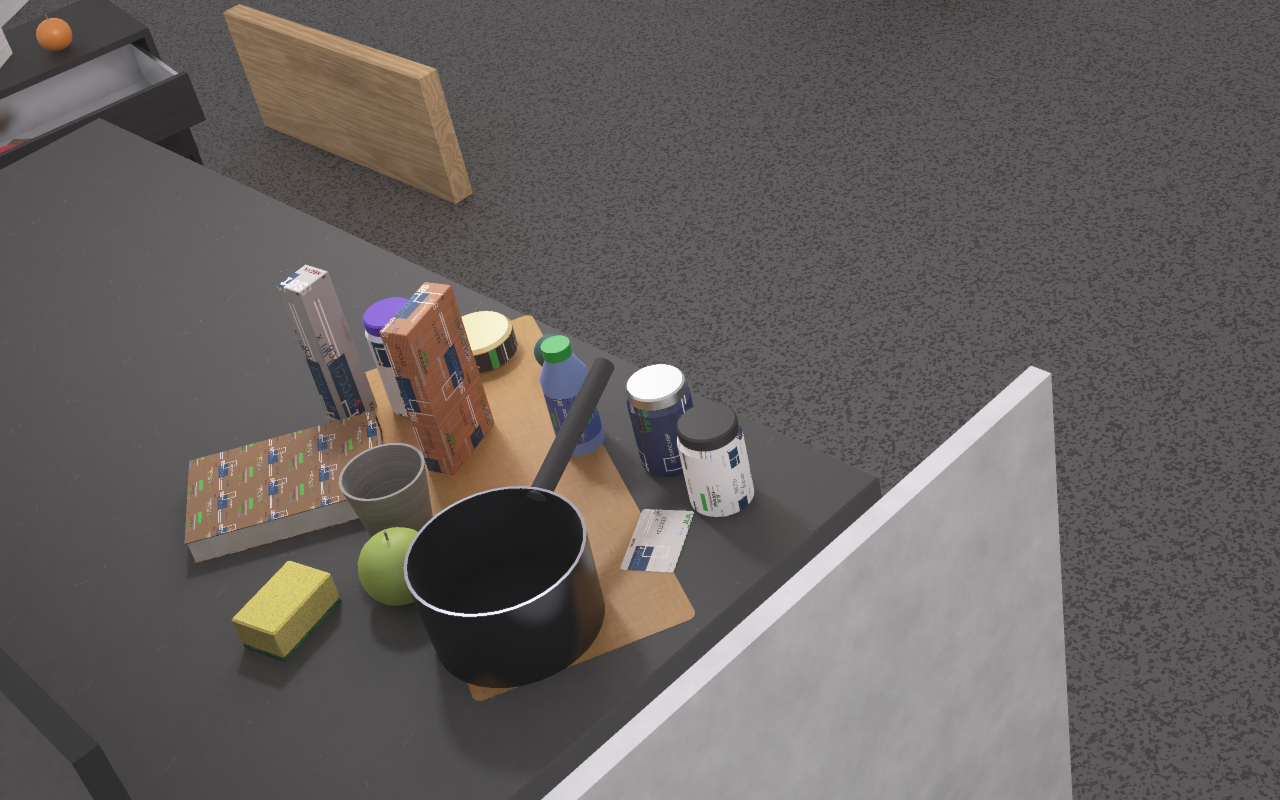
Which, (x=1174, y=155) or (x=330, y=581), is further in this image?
(x=1174, y=155)

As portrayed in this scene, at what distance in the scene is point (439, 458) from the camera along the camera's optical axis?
172.6 centimetres

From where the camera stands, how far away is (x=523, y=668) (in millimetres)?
1461

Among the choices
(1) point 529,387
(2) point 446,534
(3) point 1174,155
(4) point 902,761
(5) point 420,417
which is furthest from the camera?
(3) point 1174,155

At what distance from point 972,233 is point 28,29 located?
73.01 inches

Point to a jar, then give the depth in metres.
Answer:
[658,416], 1.613 metres

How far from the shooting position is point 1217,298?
2750mm

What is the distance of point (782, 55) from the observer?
12.348 feet

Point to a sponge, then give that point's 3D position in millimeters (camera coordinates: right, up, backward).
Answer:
[287, 611], at (-334, -201, -1555)

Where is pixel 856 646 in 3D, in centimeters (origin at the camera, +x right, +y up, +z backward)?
(17.0, -19.4, -128.7)

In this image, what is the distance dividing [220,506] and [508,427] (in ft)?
1.033

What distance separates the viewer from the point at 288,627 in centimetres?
155.0

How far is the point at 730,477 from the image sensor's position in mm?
1568

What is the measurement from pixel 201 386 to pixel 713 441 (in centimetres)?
73.3

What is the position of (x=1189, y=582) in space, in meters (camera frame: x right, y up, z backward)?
(0.760, -0.252, -2.264)

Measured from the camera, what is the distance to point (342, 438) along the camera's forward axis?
1.775 m

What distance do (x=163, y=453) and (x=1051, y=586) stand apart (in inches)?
39.36

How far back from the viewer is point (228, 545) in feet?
5.565

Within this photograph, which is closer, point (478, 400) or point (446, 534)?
point (446, 534)
